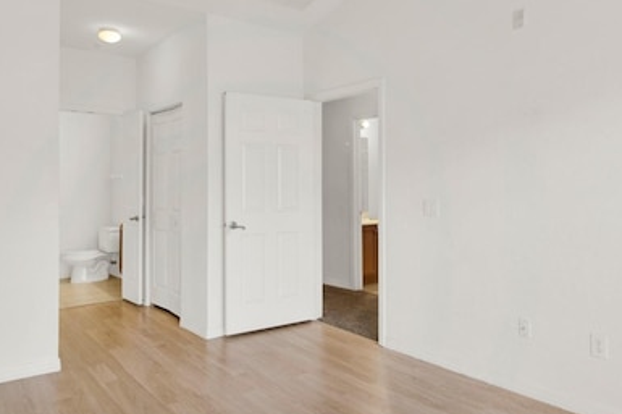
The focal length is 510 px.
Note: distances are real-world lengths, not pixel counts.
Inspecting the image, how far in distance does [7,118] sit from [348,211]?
376 cm

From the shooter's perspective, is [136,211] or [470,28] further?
[136,211]

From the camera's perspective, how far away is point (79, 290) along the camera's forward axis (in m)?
6.21

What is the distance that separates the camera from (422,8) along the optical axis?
146 inches

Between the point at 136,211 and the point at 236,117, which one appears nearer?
the point at 236,117

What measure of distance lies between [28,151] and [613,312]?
3.71 meters

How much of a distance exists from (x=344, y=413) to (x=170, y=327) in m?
2.24

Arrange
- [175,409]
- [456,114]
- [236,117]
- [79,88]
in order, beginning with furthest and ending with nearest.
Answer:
[79,88], [236,117], [456,114], [175,409]

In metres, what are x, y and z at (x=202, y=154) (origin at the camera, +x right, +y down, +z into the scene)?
(-0.92, -0.45, 4.36)

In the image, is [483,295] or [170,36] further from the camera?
[170,36]

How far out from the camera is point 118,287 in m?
6.41

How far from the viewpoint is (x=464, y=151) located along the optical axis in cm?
345

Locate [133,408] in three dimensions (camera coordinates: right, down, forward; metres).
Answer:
(-1.02, 1.15, 2.99)

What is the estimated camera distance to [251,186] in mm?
4409

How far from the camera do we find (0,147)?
3.35 meters

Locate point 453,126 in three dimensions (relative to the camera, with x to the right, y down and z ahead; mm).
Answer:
(990, -560, 3526)

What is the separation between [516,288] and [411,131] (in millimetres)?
1356

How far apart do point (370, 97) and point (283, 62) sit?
1662 millimetres

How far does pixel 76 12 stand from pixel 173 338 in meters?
2.83

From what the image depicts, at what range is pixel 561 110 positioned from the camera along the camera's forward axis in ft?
9.56

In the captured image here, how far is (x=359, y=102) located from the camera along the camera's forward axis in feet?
20.1

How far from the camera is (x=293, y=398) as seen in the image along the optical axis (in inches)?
122

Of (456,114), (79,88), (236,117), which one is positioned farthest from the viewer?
(79,88)
